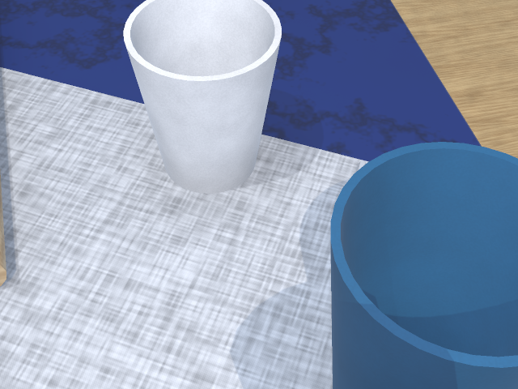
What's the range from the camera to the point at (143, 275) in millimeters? 323
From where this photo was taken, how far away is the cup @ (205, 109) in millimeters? 300
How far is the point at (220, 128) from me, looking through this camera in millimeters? 313
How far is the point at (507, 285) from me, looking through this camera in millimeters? 242
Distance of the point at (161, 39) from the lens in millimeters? 336
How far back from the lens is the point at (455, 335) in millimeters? 276
